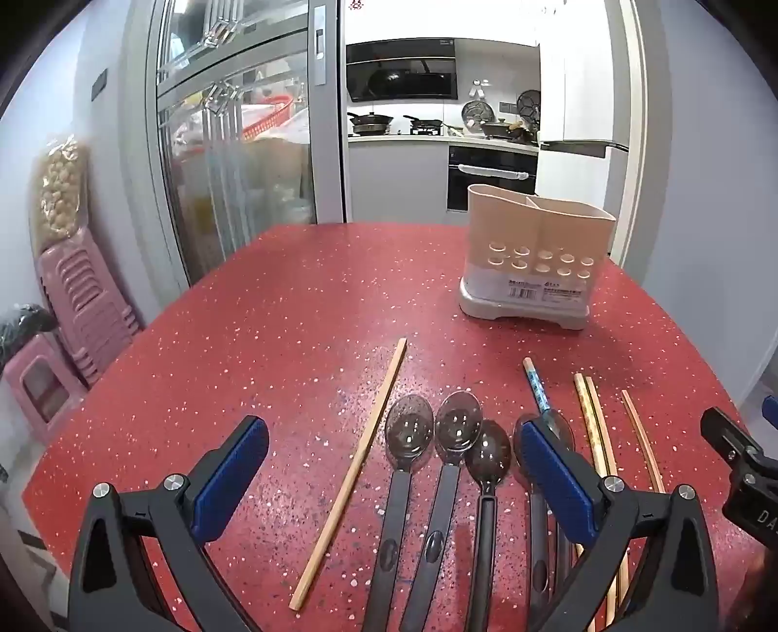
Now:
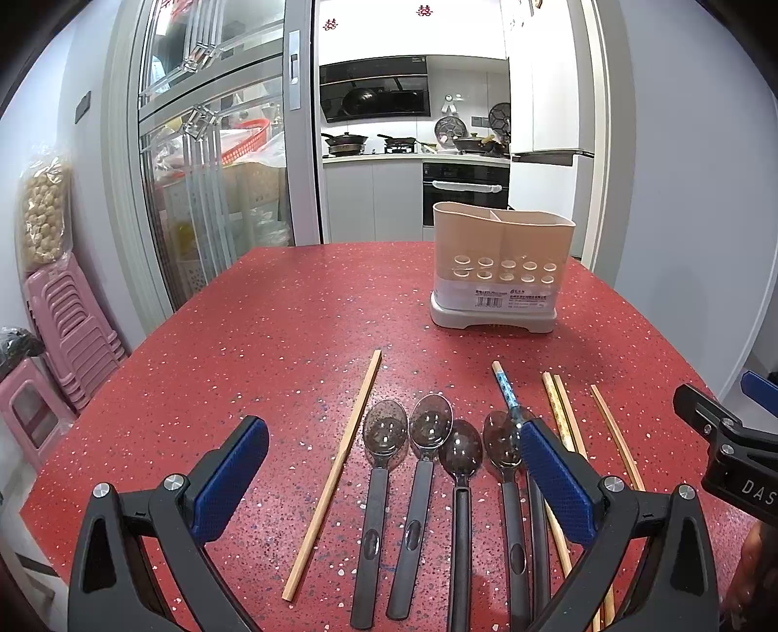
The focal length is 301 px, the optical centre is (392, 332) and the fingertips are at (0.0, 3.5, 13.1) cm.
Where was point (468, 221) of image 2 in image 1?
[506, 207]
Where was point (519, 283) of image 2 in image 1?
[554, 276]
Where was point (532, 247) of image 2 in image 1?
[570, 239]
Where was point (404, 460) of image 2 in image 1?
[428, 463]
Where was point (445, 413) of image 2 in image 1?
[473, 413]
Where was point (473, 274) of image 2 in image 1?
[508, 263]
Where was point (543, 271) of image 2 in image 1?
[580, 265]
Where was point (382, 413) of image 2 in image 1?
[406, 409]
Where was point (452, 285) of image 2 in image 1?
[484, 273]
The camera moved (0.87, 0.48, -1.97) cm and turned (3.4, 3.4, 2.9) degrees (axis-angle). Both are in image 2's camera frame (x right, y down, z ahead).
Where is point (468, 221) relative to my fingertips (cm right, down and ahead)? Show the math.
Same point in image 1: (506, 207)
Lens distortion: too large to triangulate
Estimated depth ≈ 26.9 cm
Right of the camera ≈ 7.4 cm
Down from the camera ≈ -10.7 cm
From the fingertips = (right, down, depth) - fingertips = (7.4, -10.7, 26.9) - (0.0, 3.5, 13.1) = (7.4, -14.2, 13.8) cm
Between the fingers? no
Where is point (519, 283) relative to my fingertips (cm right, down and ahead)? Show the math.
Same point in image 1: (554, 276)
Lens distortion: too large to triangulate
Estimated depth ≈ 29.8 cm
Right of the camera ≈ 13.6 cm
Down from the camera ≈ -5.2 cm
From the fingertips = (right, down, depth) - fingertips = (13.6, -5.2, 29.8) - (0.0, 3.5, 13.1) = (13.6, -8.7, 16.7) cm
Between the fingers? no
